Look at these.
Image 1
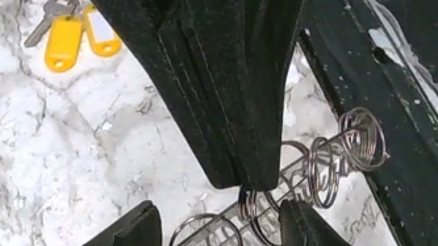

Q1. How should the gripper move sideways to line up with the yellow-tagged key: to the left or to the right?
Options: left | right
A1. left

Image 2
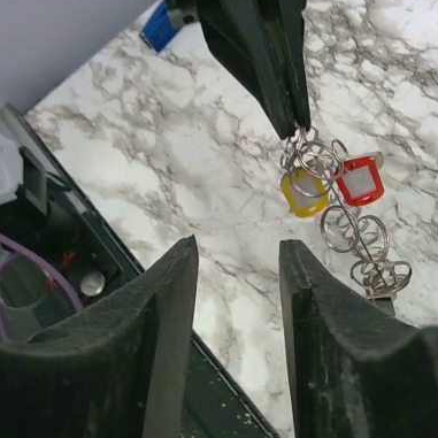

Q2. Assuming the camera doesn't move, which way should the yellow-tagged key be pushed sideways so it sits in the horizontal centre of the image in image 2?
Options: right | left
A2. left

